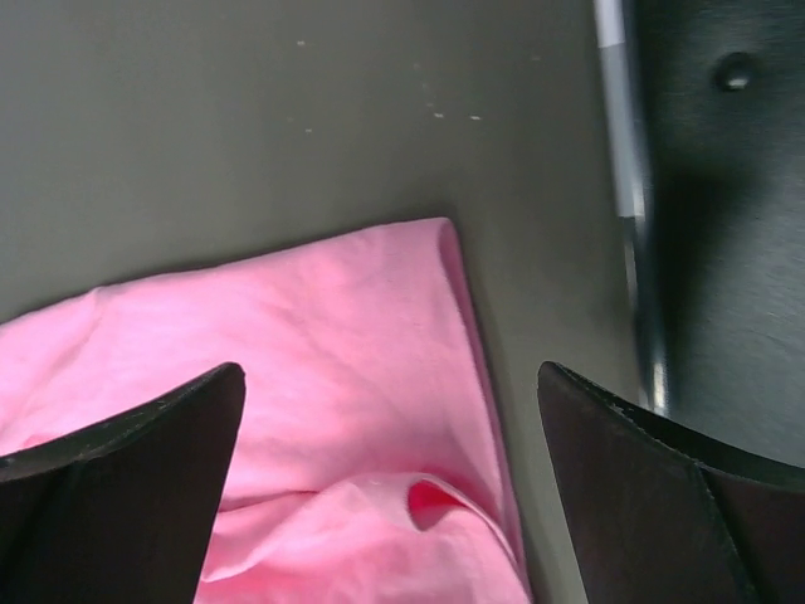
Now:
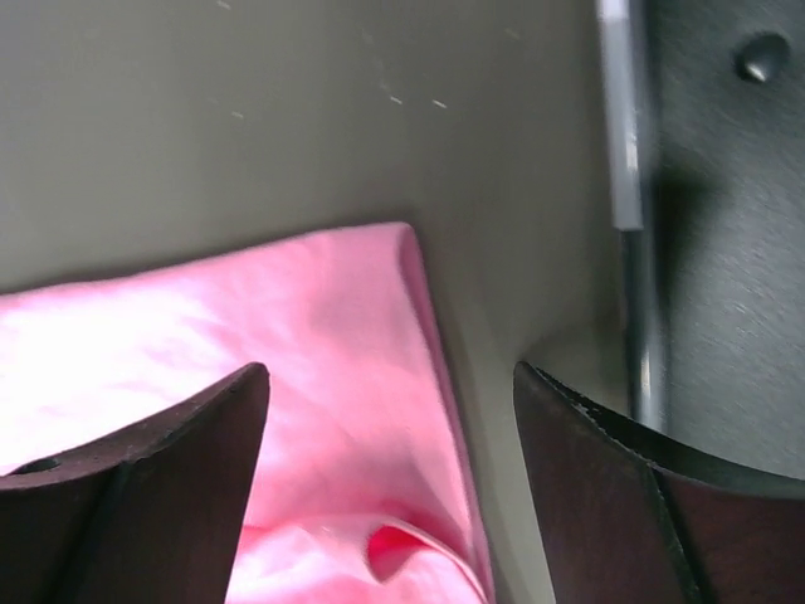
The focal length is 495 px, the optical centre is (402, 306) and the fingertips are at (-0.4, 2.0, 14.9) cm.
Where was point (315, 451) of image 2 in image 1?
[365, 422]
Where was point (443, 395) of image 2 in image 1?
[478, 370]
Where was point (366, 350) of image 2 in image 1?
[412, 329]
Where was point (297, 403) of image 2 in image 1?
[351, 378]
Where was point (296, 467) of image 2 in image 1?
[348, 436]
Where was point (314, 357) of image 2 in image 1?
[367, 336]
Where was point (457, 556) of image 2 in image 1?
[488, 517]
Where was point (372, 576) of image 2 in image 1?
[413, 524]
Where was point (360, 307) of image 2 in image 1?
[406, 291]
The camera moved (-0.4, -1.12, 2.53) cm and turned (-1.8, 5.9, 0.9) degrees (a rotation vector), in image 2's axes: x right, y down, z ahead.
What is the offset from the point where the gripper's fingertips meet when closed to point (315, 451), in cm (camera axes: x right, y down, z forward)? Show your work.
Same point in image 1: (365, 422)
Lens distortion: small
Corrected for the turn = (365, 422) rotated by (1.8, -5.9, -0.9) degrees = (315, 408)
Disparity in y = 408 − 451 = -43 px
Pixels from centre = 408 − 306 = 102 px
Depth = (focal length × move down − pixels from centre × move ahead) ÷ disparity = (495 × (-1.12) − 102 × 2.53) ÷ (-43) = (-554.4 − 258.06) ÷ (-43) = -812.46 ÷ (-43) = 18.9 cm
Right of the camera = (x − centre x) × depth ÷ focal length = (315 − 402) × 18.9 ÷ 495 = -3.3 cm
Down from the camera = (y − centre y) × depth ÷ focal length = (451 − 306) × 18.9 ÷ 495 = 5.5 cm
Offset = (right, down, depth) − fingertips = (-3.3, 5.5, 18.9) − (-0.4, 2.0, 14.9) = (-2.9, 3.5, 4.0) cm
Would the fingertips close on that exact spot? no
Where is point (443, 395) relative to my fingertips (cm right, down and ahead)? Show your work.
Same point in image 1: (478, 370)
Lens distortion: small
Corrected for the turn = (478, 370) rotated by (1.8, -5.9, -0.9) degrees = (427, 353)
Disparity in y = 353 − 395 = -42 px
Pixels from centre = 353 − 306 = 47 px
Depth = (focal length × move down − pixels from centre × move ahead) ÷ disparity = (495 × (-1.12) − 47 × 2.53) ÷ (-42) = (-554.4 − 118.91) ÷ (-42) = -673.31 ÷ (-42) = 16.0 cm
Right of the camera = (x − centre x) × depth ÷ focal length = (443 − 402) × 16.0 ÷ 495 = 1.3 cm
Down from the camera = (y − centre y) × depth ÷ focal length = (395 − 306) × 16.0 ÷ 495 = 2.9 cm
Offset = (right, down, depth) − fingertips = (1.3, 2.9, 16.0) − (-0.4, 2.0, 14.9) = (1.7, 0.9, 1.1) cm
Would the fingertips close on that exact spot? maybe
